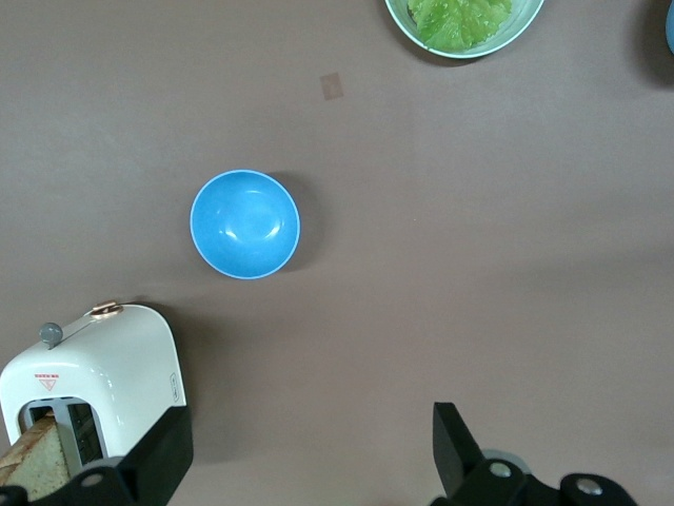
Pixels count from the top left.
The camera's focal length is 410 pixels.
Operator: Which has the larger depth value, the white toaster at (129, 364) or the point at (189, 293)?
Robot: point at (189, 293)
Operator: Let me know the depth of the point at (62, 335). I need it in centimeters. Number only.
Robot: 46.7
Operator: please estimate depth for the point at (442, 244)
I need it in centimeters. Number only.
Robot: 55.6
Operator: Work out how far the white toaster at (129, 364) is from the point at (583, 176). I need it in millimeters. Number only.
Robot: 615
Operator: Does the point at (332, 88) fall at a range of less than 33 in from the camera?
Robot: yes
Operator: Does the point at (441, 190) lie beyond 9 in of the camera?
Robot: yes
